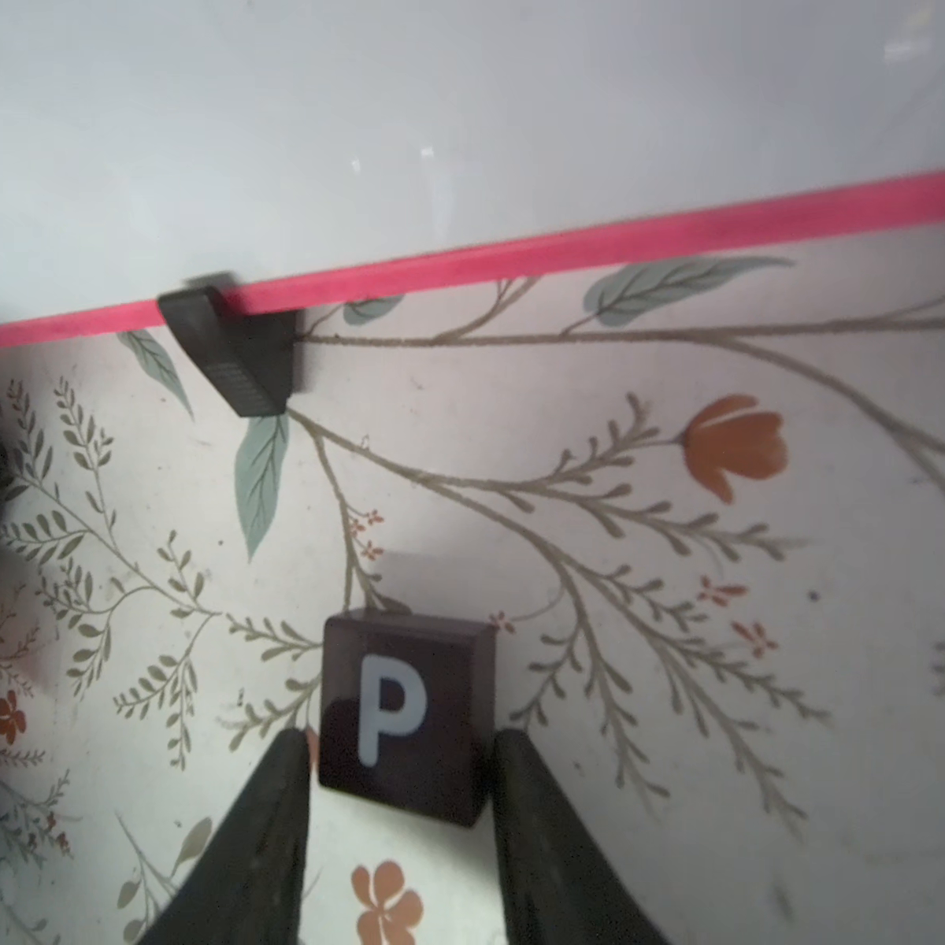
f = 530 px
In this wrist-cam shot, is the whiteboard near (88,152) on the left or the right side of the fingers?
left
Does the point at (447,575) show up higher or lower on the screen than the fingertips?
higher
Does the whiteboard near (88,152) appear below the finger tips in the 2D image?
no
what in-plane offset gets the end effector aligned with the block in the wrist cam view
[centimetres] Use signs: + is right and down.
0.1, -1.6
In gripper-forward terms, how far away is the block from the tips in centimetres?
0.6
